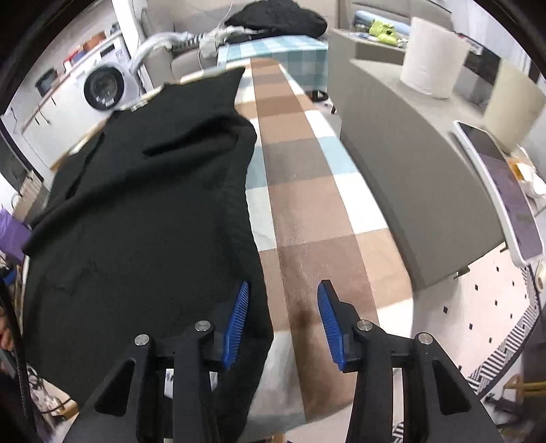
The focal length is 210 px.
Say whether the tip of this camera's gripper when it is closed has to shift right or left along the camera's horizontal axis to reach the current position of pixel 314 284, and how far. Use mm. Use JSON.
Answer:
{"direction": "right", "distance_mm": 26}

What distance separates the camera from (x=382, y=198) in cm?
32.7

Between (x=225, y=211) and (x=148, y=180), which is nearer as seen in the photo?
(x=225, y=211)

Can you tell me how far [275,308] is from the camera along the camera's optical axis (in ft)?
0.49

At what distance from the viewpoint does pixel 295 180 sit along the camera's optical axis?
20.3cm

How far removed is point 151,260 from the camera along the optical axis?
178mm

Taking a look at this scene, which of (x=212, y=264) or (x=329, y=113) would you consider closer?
(x=212, y=264)

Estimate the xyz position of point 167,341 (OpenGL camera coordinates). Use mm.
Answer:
(-46, -45, -68)

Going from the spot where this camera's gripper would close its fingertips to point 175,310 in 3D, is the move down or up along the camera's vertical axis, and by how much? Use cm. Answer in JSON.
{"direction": "down", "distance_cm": 3.0}

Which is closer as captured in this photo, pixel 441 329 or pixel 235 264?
pixel 235 264

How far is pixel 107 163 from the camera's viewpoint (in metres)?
0.25

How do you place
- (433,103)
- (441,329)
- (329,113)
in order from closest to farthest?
(433,103) → (441,329) → (329,113)

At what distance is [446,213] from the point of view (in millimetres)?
185

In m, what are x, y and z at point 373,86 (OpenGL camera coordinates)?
(0.145, 0.223, -0.234)

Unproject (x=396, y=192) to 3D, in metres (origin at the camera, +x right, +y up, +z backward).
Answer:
(0.182, 0.061, -0.280)

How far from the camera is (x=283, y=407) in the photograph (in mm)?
113

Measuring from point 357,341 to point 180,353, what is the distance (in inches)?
2.66

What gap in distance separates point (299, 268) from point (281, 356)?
71mm

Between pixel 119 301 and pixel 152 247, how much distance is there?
7.0cm

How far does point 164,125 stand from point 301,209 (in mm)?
271

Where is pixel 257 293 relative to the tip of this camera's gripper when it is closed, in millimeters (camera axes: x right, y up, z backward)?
(-16, -5, -7)

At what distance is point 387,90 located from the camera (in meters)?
0.21

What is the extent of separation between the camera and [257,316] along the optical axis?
13.1 cm

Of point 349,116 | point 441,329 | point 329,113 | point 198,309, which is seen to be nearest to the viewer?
point 198,309

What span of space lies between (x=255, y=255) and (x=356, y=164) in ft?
1.09

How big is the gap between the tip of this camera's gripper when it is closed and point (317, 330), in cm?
4.6

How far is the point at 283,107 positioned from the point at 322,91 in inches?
40.09
